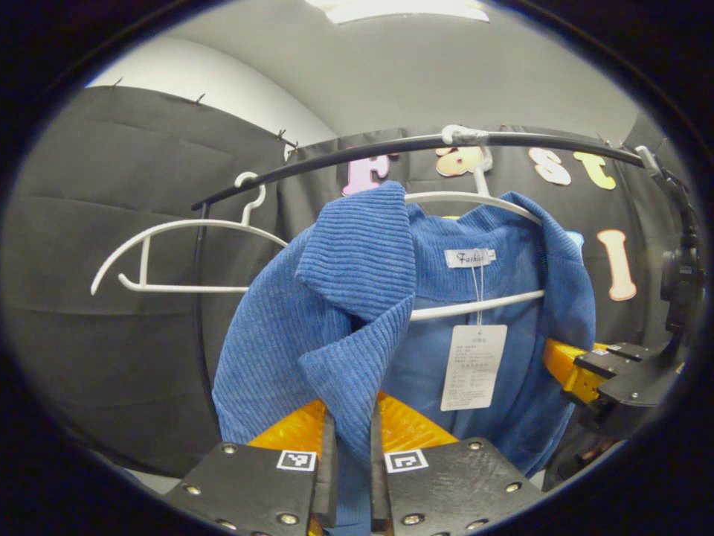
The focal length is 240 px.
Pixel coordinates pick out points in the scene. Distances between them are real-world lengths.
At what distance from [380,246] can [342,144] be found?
123.3cm

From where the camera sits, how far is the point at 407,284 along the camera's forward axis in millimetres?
113

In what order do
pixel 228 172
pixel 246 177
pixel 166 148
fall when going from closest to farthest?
pixel 246 177 → pixel 166 148 → pixel 228 172

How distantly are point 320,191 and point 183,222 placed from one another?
0.923 metres

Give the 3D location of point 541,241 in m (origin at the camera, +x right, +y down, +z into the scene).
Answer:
(0.187, -0.031, 0.187)

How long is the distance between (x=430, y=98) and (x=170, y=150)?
2187mm

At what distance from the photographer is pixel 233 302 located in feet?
2.994

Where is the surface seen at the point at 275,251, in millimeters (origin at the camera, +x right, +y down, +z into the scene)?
(-390, -92, 1090)

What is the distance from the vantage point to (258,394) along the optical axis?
0.358 feet

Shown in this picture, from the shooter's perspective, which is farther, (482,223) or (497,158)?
(497,158)

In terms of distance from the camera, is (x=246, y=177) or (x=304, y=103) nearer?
(x=246, y=177)

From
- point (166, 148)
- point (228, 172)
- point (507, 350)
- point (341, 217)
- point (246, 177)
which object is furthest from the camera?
point (228, 172)

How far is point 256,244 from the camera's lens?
102.0cm

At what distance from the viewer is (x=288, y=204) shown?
1094mm

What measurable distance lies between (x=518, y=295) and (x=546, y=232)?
0.250 feet

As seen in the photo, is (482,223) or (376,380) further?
(482,223)

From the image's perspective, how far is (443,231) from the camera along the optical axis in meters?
0.199

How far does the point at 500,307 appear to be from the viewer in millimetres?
181

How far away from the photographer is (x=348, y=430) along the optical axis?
0.275 ft

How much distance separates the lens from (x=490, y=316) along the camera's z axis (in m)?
0.179

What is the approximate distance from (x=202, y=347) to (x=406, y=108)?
260.2 centimetres

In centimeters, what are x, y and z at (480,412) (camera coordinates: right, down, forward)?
(12.6, 16.1, 17.1)

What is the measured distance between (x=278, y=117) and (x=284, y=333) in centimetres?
202.0
